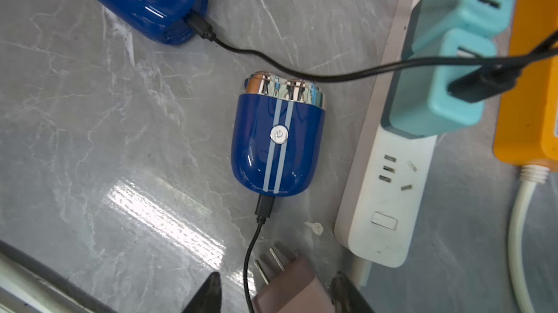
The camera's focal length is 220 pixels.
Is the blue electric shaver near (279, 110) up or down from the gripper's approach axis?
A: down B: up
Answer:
B
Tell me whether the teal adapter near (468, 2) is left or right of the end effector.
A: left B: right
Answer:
B
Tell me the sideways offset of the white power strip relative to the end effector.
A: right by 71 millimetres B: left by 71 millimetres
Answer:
A
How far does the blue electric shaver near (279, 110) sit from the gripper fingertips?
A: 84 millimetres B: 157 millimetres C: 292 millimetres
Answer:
A
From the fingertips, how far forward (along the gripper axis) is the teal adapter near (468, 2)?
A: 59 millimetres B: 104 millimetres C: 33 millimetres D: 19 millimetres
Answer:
A
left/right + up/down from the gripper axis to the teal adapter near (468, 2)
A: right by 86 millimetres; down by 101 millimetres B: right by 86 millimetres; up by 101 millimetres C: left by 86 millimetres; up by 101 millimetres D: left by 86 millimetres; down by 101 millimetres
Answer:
B
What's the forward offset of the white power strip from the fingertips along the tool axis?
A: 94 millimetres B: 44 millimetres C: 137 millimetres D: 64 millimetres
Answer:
D
